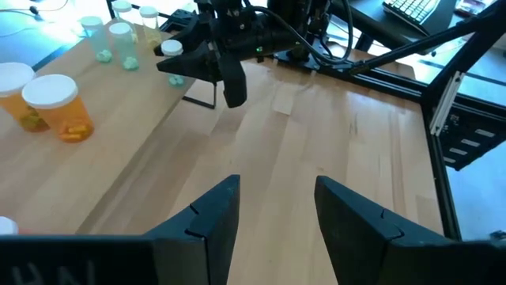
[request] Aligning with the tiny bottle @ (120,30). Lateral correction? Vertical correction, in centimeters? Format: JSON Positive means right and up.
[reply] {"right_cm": -18.4, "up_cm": 8.3}
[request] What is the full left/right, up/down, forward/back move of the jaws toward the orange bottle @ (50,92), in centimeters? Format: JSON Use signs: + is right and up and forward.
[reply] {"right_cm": -21.0, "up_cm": 2.0, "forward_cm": 15.1}
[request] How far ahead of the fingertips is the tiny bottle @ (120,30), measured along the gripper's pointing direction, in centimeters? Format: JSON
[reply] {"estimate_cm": 25.9}
